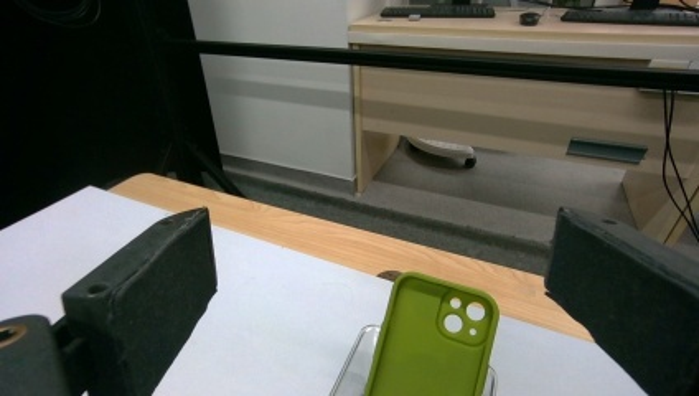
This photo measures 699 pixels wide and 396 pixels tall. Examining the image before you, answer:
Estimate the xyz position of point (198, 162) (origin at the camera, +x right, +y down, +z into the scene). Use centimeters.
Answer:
(-68.8, -16.0, 163.9)

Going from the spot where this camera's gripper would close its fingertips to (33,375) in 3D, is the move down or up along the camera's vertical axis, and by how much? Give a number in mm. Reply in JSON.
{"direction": "down", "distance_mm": 17}

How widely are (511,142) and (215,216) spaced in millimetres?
1117

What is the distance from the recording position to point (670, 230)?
124.5 cm

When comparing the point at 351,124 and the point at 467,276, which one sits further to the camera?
the point at 351,124

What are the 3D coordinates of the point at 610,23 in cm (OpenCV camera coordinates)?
(83.3, -55.1, 112.9)

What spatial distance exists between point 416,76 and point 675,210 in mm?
998

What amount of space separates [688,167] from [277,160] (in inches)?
62.93

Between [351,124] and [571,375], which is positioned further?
[351,124]

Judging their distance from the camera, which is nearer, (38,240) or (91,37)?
(38,240)

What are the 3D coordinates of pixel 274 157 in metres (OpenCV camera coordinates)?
(-0.381, -0.204, 1.842)

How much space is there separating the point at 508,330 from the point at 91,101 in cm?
149.5

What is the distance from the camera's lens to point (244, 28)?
1471 millimetres

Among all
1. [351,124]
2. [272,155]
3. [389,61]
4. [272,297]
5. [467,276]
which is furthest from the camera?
[272,155]

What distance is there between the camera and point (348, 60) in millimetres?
1054

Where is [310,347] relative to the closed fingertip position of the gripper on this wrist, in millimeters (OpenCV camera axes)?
(-46, 139, 234)

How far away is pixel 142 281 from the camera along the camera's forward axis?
0.212 ft

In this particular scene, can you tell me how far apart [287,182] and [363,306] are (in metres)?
1.536

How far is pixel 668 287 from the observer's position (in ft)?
0.203

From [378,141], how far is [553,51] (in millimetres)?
879

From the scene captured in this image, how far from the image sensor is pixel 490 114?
4.206ft

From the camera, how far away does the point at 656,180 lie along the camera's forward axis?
119.3 centimetres

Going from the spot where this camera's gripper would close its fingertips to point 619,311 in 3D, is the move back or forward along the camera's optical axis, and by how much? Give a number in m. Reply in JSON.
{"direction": "back", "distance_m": 0.041}

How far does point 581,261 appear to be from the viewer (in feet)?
0.267

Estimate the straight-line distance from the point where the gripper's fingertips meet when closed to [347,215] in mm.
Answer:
1508

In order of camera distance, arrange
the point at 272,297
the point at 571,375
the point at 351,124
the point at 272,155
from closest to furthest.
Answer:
the point at 571,375 < the point at 272,297 < the point at 351,124 < the point at 272,155

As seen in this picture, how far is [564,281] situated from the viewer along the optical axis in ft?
0.284
